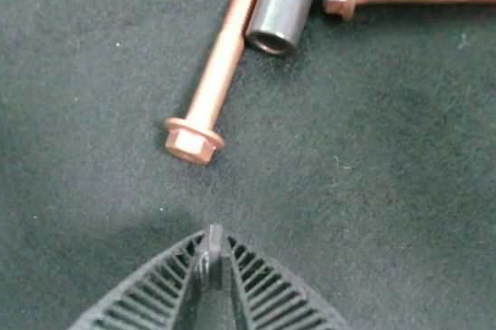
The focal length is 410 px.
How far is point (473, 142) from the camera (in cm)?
13.3
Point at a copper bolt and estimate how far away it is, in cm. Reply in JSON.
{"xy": [215, 68], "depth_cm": 13.7}
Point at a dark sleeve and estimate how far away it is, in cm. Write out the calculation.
Pixel: (280, 12)
Edge pixels: (256, 1), (305, 18)
Size in pixels = √((305 - 256)² + (18 - 1)²) = 52 px
Real size ≈ 1.7 cm
Depth = focal length × real size / size in pixels = 410 × 1.7 / 52 = 13.4 cm
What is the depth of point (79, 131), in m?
0.15
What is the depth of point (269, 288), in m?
0.10
